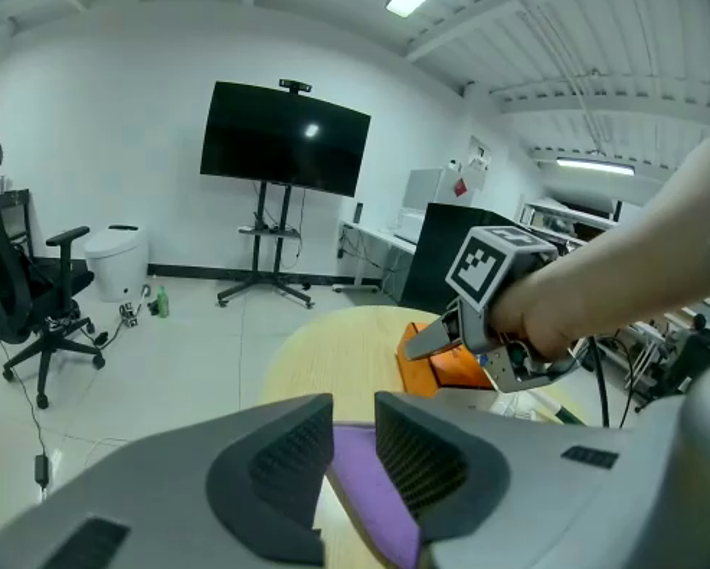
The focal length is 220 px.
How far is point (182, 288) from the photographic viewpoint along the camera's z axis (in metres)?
2.214

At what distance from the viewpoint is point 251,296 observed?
2.499 metres

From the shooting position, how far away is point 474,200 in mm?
3921

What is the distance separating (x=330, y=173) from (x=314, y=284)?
1693 millimetres

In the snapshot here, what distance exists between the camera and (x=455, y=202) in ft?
9.480

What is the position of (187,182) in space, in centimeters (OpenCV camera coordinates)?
(-204.5, -126.1, 216.0)

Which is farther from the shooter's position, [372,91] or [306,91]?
[372,91]

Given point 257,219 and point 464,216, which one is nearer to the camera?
point 464,216

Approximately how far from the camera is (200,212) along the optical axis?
7.714 feet

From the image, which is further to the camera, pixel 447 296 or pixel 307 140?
pixel 307 140

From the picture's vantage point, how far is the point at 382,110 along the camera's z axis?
2761mm

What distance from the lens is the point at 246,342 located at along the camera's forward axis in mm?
1784

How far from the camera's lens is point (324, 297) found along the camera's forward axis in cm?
302.8

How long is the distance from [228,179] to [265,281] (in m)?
1.381

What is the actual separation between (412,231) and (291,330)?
162.0 cm

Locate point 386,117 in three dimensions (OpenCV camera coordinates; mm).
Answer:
(469, -2552, 2829)

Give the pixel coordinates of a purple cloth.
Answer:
(375,494)

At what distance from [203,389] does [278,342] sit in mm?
771
